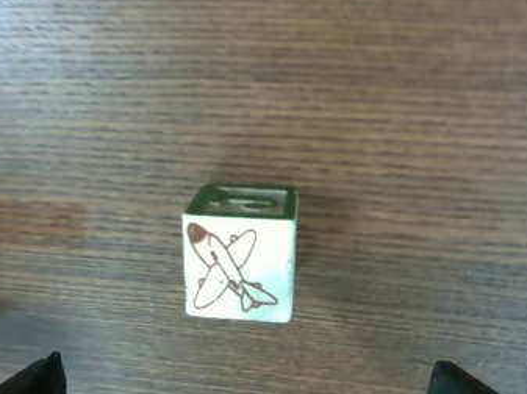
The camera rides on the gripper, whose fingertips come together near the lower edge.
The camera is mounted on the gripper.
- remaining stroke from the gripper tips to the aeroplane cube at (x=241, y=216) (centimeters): 4.6
